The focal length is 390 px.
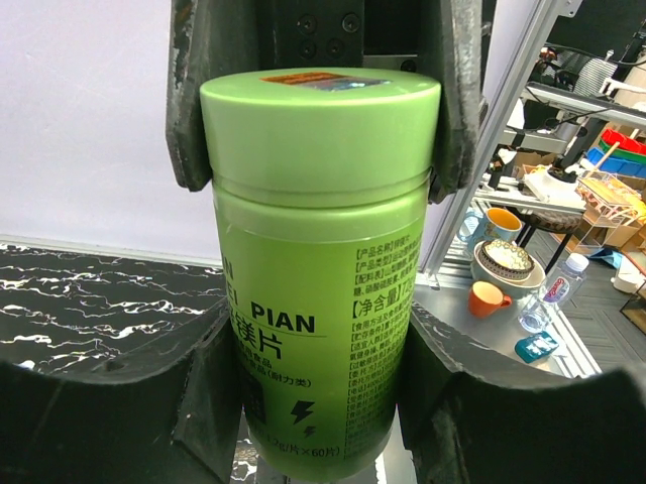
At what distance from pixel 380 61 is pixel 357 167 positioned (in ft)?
0.296

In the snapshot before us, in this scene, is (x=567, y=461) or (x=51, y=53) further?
(x=51, y=53)

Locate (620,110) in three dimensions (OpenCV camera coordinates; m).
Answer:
(0.584, -0.267, 0.768)

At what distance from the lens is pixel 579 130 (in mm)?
797

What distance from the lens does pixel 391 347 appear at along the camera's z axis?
100 millimetres

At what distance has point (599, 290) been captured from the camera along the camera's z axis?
234.3 centimetres

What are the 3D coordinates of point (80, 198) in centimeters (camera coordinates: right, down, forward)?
(-47.3, -9.2, 75.6)

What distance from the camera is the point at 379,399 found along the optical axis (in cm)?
10.6

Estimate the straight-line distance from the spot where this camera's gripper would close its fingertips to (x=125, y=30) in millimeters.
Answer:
638

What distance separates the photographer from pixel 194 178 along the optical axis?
85mm

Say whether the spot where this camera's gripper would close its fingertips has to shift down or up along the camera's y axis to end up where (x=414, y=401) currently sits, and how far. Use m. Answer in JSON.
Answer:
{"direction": "down", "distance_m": 0.022}

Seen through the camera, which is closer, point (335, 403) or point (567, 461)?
point (567, 461)

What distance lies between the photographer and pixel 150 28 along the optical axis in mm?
591

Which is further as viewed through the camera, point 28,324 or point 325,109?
point 28,324

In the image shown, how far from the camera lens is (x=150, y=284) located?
2.372 ft

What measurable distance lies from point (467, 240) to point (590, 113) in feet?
1.215

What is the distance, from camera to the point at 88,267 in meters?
0.727

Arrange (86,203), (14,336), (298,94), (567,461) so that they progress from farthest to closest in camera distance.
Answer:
(86,203) > (14,336) > (298,94) > (567,461)

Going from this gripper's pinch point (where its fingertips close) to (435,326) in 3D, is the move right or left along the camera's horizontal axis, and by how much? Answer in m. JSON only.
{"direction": "right", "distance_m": 0.031}

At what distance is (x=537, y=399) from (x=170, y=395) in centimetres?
5.8

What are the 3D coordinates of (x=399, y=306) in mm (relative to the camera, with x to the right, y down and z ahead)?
(18, 14, 94)

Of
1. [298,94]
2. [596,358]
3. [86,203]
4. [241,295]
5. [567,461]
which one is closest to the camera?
[567,461]

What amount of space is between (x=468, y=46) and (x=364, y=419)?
3.66 inches

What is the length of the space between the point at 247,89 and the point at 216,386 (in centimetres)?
7.0

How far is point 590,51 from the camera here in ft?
2.295

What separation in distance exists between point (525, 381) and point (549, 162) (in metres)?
1.513

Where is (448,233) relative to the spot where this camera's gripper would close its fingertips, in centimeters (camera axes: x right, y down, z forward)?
(26.8, -4.6, 69.3)
